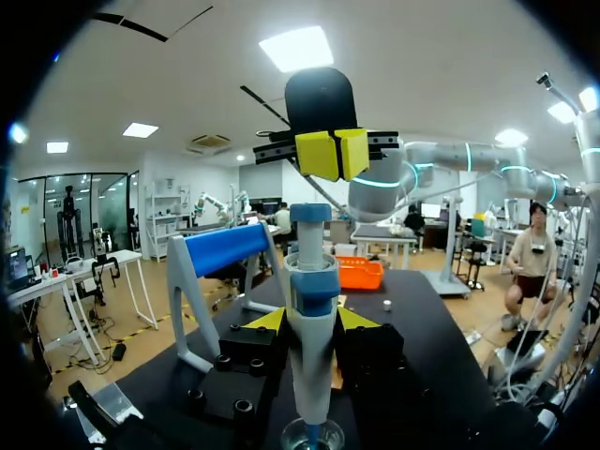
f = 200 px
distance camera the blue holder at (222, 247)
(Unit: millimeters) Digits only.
347
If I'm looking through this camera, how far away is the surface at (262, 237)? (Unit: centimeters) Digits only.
49.8
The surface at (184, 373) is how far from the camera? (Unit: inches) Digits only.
10.5
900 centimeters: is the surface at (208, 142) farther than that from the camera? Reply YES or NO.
NO
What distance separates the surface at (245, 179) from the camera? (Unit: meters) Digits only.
6.086
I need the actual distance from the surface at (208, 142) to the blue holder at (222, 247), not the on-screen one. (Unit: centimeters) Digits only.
446.2
